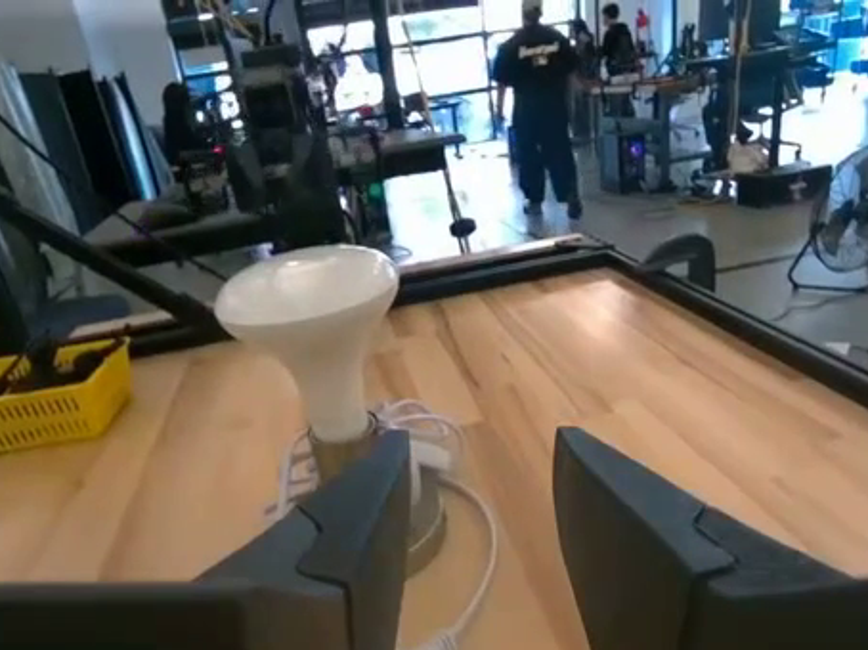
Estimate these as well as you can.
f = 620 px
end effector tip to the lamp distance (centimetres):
20
